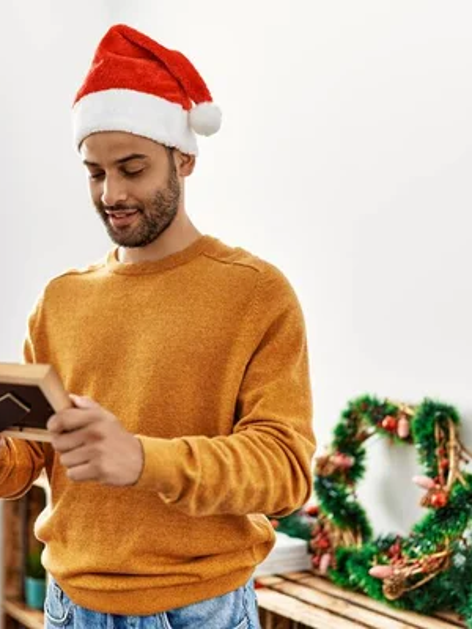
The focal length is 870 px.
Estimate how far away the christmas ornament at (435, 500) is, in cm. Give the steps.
Opposite edges: (421, 498), (449, 498)
True span ≈ 6.5 cm
Span in pixels = 449 - 421 = 28 px
Depth = focal length × true span / span in pixels = 870 × 6.5 / 28 = 202.0 cm
